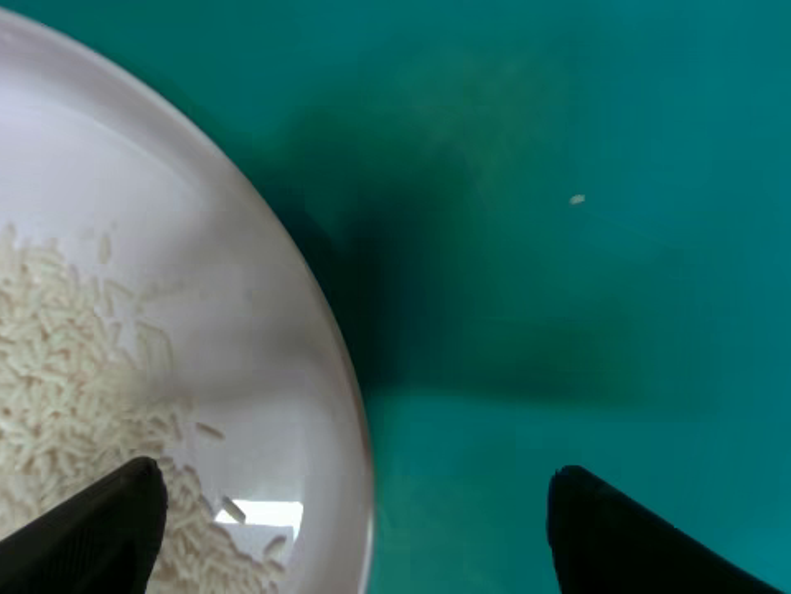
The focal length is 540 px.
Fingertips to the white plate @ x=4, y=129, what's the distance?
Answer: Roughly 10.0 centimeters.
